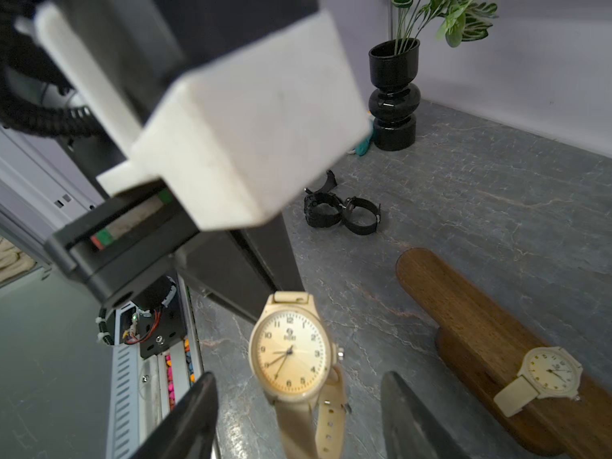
Prompt: What lateral correction lines the TCP up with the wooden stand at [468, 338], in cm?
Response: Right 15.1 cm.

Prompt: How far left or right of the fingertips is the watch at [551, 370], in cm?
Response: Right 18.8 cm.

Prompt: how far till the fingertips are even with the wooden stand at [468, 338]
Give it in cm.
Response: About 11.7 cm.

Prompt: how far forward along the approach axis is the watch at [551, 370] relative to the finger tips
Give it in cm.
Response: About 7.7 cm.

